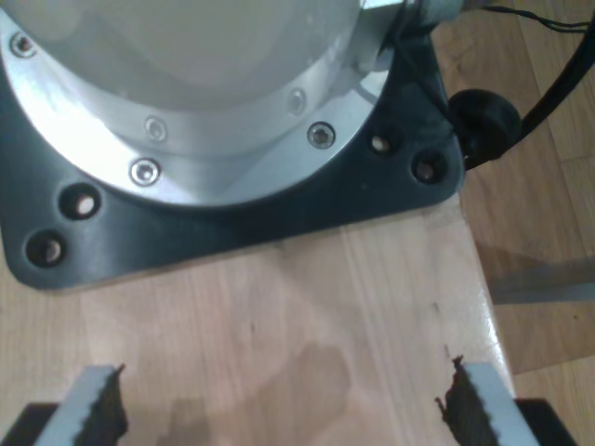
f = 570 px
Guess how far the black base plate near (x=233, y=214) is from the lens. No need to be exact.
0.17 metres
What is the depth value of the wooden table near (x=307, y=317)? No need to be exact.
0.19 metres
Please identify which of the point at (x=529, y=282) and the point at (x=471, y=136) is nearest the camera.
the point at (x=471, y=136)
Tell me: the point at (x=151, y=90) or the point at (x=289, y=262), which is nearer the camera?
the point at (x=151, y=90)
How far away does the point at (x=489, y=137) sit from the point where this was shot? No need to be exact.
0.20 metres
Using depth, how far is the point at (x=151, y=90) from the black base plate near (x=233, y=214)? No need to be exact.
0.07 metres
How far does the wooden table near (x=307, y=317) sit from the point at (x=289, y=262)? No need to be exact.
0.02 metres
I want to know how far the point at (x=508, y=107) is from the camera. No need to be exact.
0.19 metres
